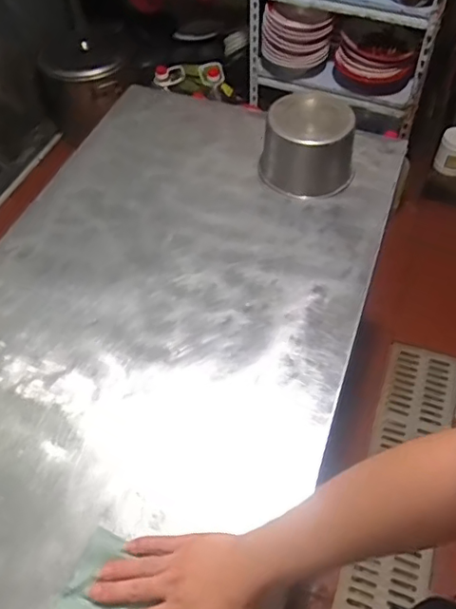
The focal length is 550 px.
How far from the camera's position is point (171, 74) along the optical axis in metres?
2.211

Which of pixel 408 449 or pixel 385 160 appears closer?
pixel 408 449

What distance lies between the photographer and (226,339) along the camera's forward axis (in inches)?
32.09

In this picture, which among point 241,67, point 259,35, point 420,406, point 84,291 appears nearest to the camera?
point 84,291

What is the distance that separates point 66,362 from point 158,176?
0.421 metres

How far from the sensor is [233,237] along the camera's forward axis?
942mm

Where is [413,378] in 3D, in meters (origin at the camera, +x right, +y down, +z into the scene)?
(0.586, 0.231, 1.751)

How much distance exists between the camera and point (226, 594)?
1.777 ft

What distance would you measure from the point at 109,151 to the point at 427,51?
1.153 metres

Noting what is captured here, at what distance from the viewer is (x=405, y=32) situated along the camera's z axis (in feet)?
5.533

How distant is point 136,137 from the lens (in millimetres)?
1121

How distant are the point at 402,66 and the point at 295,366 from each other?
56.24 inches

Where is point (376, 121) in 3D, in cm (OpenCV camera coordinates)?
(55.7, -68.8, 202.9)

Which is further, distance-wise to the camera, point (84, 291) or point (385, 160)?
point (385, 160)

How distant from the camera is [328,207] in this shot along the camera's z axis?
970 millimetres

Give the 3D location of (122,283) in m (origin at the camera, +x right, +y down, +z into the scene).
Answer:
(-0.169, -0.035, 0.887)

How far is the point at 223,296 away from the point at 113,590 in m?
0.419

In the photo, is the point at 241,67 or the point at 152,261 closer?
the point at 152,261

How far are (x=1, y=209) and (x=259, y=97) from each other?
45.69 inches

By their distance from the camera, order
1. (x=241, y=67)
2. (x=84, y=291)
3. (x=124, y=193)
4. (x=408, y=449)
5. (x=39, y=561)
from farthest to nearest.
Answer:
1. (x=241, y=67)
2. (x=124, y=193)
3. (x=84, y=291)
4. (x=39, y=561)
5. (x=408, y=449)

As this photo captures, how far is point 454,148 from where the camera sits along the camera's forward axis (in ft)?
6.731

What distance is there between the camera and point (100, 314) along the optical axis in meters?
0.858

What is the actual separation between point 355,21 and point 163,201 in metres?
1.114
